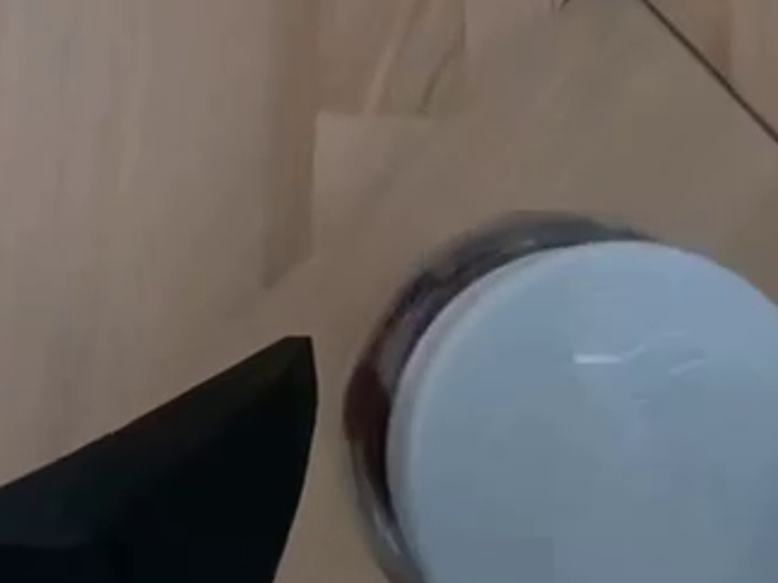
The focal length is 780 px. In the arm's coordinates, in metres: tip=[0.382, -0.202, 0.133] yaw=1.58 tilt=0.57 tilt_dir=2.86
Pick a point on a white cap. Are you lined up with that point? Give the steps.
White cap: at (613, 446)
Spot straight below the gripper: (554, 381)
Error right in the picture: about -0.001 m
Error up in the picture: about -0.008 m
Picture right, in the arm's axes = (cos(yaw), sin(yaw)) = (cos(1.58), sin(1.58)) = (-0.009, 1.000)
Picture up, in the arm's axes = (-sin(yaw), cos(yaw)) = (-1.000, -0.009)
Move = error right * picture right + error up * picture up = -0.001 * (-0.009, 1.000) + (-0.008) * (-1.000, -0.009) = (0.008, -0.001) m
Target = tip + move = (0.382, -0.202) + (0.008, -0.001) = (0.390, -0.203) m
Distance to move = sqrt(0.008^2 + (-0.001)^2) = 0.008 m
Lined up (within 0.02 m)? 0.008 < 0.02, so yes
